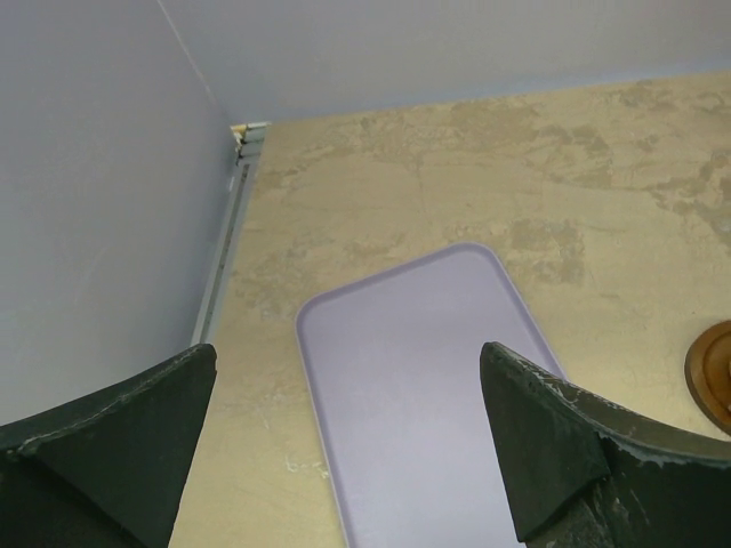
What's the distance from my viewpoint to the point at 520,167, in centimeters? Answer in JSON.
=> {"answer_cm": 52.7}
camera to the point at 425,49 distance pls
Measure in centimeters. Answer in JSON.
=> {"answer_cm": 56.1}
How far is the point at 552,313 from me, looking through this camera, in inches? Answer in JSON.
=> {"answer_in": 16.8}
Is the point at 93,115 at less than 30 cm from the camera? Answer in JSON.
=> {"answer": false}
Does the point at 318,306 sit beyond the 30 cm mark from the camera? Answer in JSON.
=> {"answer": true}
